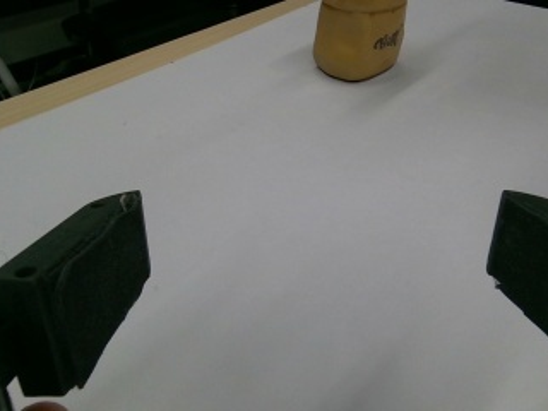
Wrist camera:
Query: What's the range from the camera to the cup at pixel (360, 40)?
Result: 30.7 cm
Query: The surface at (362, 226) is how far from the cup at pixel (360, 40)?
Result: 17.8 cm
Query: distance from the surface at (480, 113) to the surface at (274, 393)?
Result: 26.2 cm
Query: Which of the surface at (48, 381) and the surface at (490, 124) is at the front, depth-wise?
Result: the surface at (48, 381)
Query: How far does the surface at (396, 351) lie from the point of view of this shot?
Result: 16.3 cm
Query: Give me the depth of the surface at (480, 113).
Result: 29.0 cm
